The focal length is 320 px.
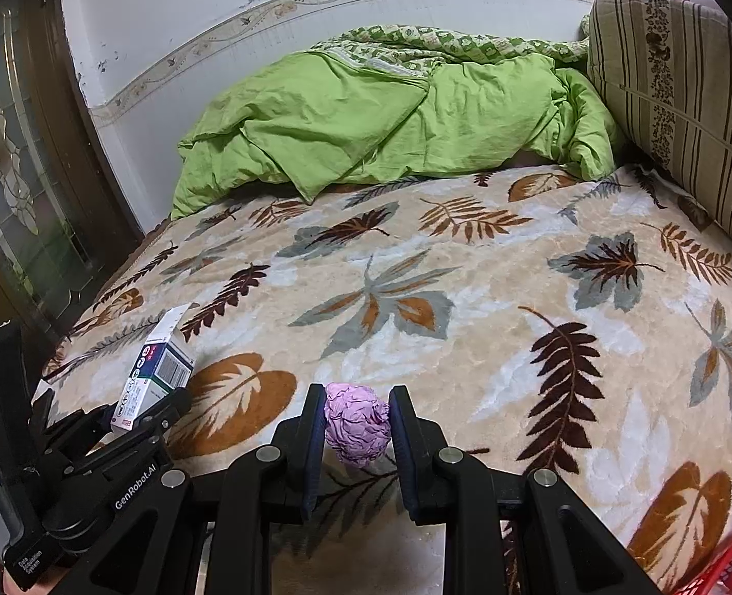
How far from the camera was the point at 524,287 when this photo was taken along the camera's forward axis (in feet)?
0.922

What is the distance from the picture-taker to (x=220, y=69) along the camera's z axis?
73.3 centimetres

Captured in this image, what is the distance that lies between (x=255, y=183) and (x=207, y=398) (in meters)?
0.606

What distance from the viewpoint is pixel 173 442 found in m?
0.214

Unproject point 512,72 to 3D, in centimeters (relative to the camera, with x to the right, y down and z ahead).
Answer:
(31.1, -47.5, 48.7)

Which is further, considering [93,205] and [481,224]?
[93,205]

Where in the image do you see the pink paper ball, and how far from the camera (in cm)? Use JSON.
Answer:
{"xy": [357, 424], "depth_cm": 10.6}

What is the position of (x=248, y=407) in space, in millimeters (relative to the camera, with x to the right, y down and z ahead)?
(-97, 90, 238)

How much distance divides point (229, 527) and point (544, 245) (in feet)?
1.250

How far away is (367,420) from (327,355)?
0.555 ft

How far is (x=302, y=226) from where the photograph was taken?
0.488 metres

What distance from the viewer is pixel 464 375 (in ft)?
0.726

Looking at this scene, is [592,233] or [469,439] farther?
[592,233]

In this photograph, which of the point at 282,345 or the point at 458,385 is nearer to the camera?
the point at 458,385

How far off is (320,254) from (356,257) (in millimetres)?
53

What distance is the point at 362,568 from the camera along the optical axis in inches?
5.05

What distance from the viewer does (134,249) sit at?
0.970 m

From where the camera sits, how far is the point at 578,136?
0.432 m
